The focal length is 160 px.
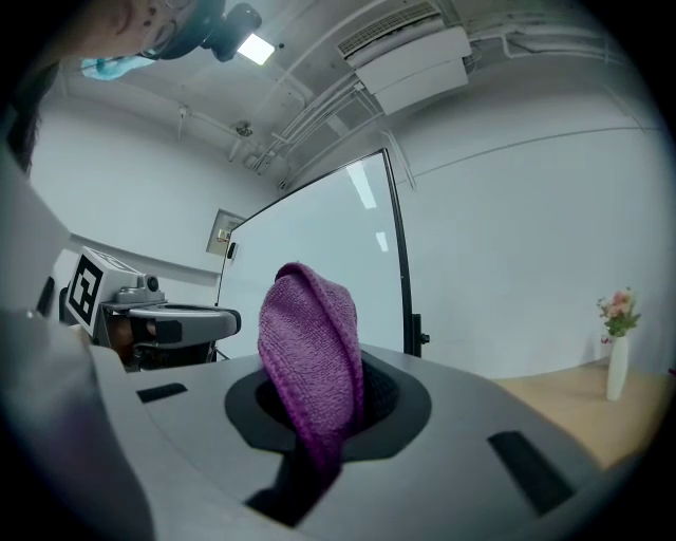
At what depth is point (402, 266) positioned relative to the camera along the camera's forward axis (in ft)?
1.224

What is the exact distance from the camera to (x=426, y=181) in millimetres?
1013

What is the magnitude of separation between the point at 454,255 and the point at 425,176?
0.641m

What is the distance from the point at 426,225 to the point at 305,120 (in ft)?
5.550

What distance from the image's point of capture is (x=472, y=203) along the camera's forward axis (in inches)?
30.83

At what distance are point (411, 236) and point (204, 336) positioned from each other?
116.5 centimetres

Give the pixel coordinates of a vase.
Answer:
(618, 379)

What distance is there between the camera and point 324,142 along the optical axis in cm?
178.2

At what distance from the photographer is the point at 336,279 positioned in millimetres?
487

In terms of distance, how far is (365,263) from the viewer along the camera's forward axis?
44.1cm

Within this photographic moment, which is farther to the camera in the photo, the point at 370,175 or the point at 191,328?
the point at 370,175

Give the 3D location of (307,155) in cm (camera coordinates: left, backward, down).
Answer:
(37.3, -196.3, -155.3)

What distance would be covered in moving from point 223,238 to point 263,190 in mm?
944

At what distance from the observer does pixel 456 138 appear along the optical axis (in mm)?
862

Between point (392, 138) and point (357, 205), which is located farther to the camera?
point (392, 138)

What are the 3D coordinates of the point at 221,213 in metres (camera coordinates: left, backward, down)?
(1.363, -1.638, -0.633)

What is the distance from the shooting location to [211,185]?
1536 millimetres

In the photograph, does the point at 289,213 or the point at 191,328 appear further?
the point at 289,213
